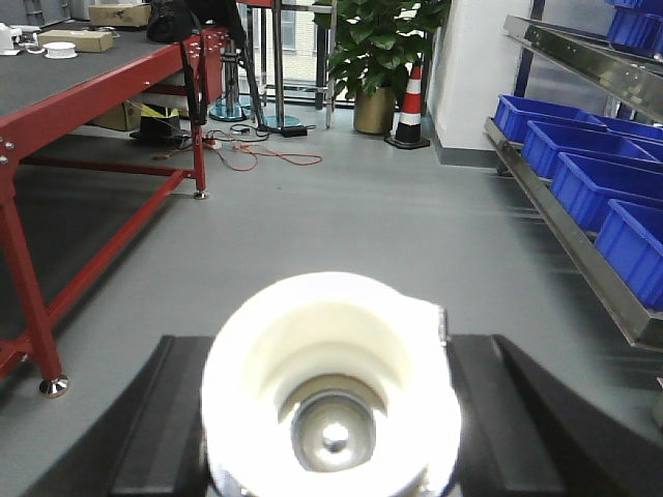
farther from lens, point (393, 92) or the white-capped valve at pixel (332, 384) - point (393, 92)
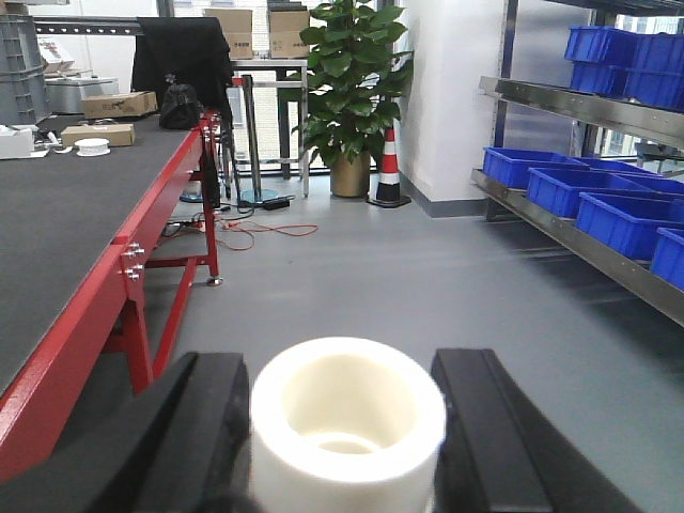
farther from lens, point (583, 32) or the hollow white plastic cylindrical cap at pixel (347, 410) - point (583, 32)
